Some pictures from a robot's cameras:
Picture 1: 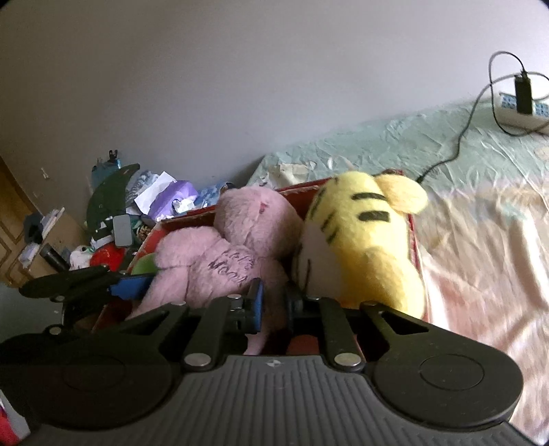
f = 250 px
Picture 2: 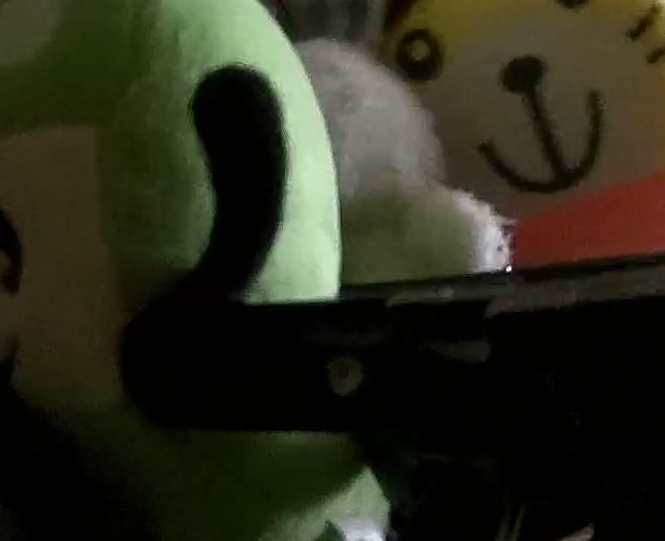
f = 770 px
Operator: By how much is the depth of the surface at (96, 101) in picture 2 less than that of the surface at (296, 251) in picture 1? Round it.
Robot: 0.05 meters
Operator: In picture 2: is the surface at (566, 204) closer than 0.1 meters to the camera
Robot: no
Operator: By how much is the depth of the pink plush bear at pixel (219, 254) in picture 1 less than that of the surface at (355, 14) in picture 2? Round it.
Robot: 0.05 meters
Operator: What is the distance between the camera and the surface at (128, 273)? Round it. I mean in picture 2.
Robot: about 0.11 meters
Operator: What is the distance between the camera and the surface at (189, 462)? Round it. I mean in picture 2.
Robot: about 0.11 meters
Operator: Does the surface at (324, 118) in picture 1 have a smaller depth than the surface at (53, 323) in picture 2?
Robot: no
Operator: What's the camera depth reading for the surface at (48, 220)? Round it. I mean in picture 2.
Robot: about 0.11 meters
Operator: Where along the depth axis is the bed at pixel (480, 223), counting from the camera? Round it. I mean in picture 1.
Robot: about 0.23 meters
